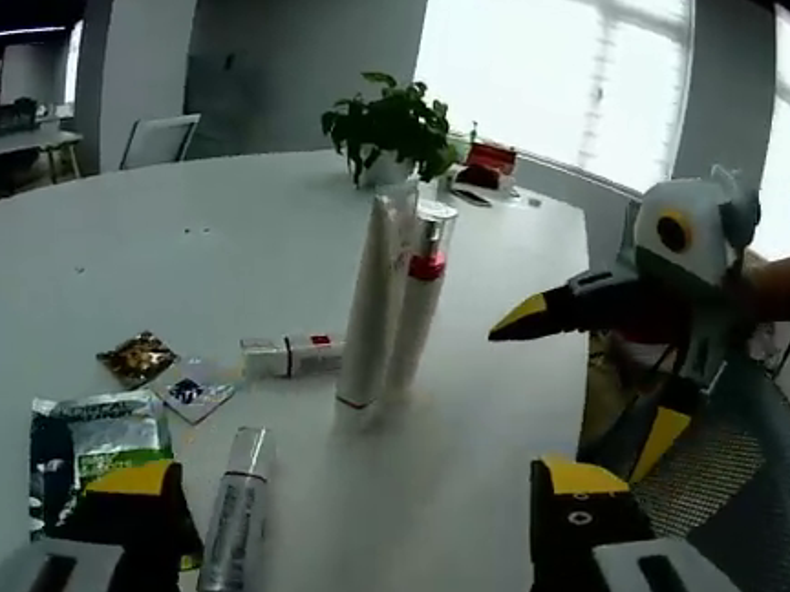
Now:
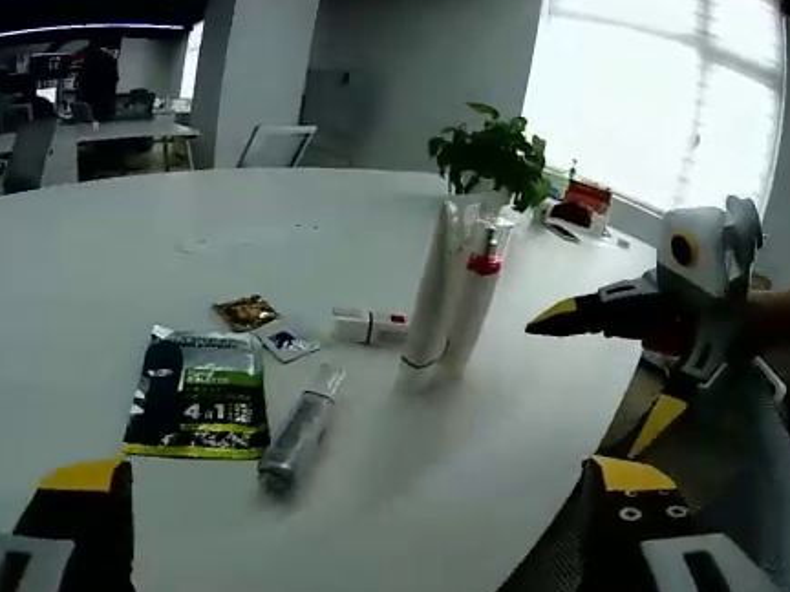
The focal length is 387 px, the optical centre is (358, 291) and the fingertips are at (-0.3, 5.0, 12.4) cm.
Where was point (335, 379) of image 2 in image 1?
[259, 445]
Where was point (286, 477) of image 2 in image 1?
out of view
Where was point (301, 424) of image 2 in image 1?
[234, 523]
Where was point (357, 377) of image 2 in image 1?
[284, 430]
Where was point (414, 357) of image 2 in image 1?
[353, 396]
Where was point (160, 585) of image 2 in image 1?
out of view
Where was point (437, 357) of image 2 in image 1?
[381, 391]
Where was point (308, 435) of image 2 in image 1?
[245, 537]
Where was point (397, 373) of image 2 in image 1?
[333, 416]
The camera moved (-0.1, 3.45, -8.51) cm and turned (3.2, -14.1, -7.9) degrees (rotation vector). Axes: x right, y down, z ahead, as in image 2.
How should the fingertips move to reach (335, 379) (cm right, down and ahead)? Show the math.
In image 1: (259, 445)
Lens distortion: too large to triangulate
Depth by eye: about 32.2 cm
Right of the camera: about -1.9 cm
Down from the camera: about 7.5 cm
Offset = (right, down, depth) - fingertips = (-1.9, 7.5, 32.2) - (-0.3, 5.0, 12.4) = (-1.6, 2.5, 19.8) cm
Between the fingers? no
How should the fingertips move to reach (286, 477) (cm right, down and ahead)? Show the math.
In image 1: out of view, so can't triangulate
Depth by eye: about 22.9 cm
Right of the camera: about -4.7 cm
Down from the camera: about 12.2 cm
Offset = (right, down, depth) - fingertips = (-4.7, 12.2, 22.9) - (-0.3, 5.0, 12.4) = (-4.4, 7.2, 10.5) cm
Between the fingers? no
